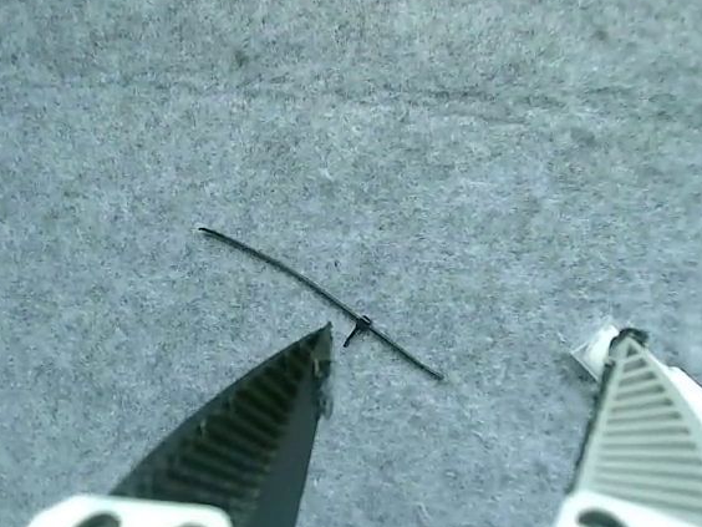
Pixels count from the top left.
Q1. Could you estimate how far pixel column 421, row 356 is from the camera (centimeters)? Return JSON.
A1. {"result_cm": 20.4}

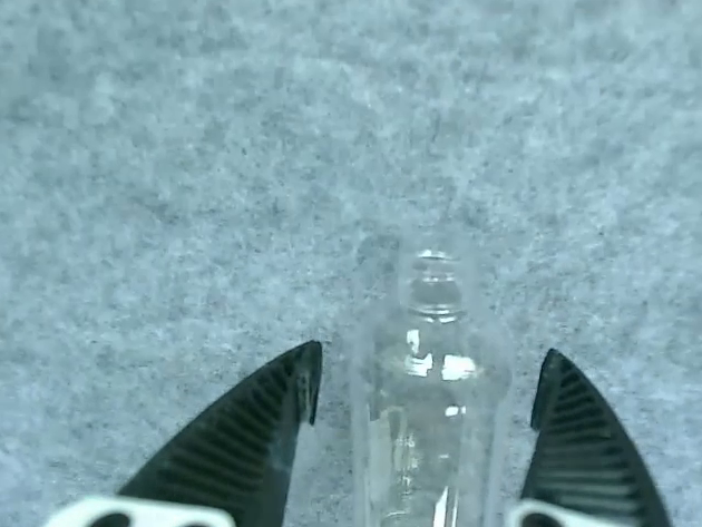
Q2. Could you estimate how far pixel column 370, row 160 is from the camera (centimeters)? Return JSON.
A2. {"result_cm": 12.5}

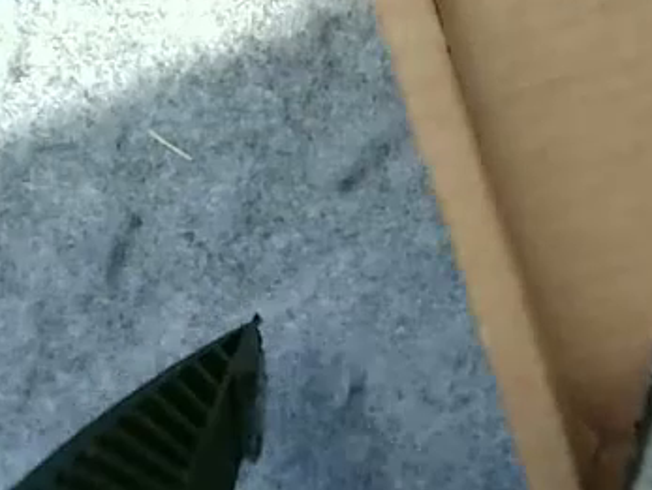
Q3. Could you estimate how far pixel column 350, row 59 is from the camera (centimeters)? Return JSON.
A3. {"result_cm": 12.9}

